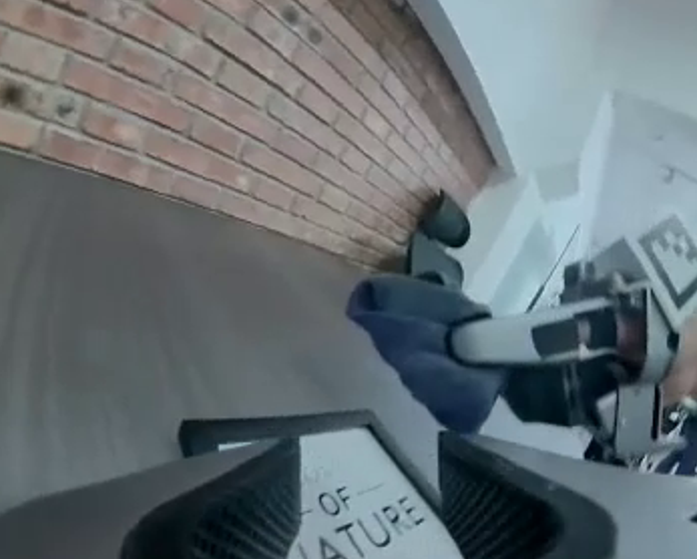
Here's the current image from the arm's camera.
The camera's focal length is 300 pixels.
Q: Tell me the distance between the camera and point [485, 517]. A rough figure will do. Reply in plain English.
A: Maybe 63 mm.
Q: How much distance separates the camera from point [288, 525]? A rough figure will do. Reply in plain English.
A: I'd estimate 84 mm.
Q: From this vantage point, how far off is point [635, 151]? A rough figure will do. Reply in plain English.
A: Roughly 2214 mm from the viewpoint.
Q: distance camera point [282, 286]
A rough figure will do. Reply in plain English.
A: Its depth is about 449 mm.
Q: Tell me how far into the scene point [320, 188] sits, measured from the camera. A rough figure will do. Reply in plain English.
A: Around 794 mm.
